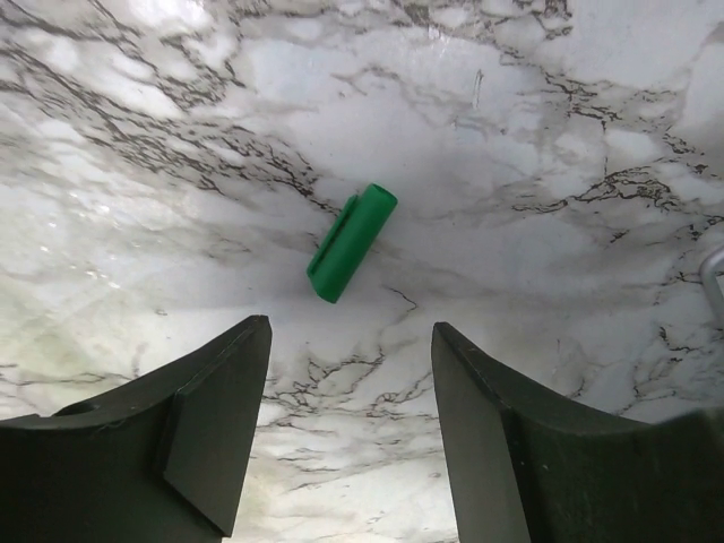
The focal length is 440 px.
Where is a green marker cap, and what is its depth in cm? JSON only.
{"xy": [365, 214], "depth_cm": 14.2}
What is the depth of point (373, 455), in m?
0.211
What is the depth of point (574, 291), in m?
0.181
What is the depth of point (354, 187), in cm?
14.6
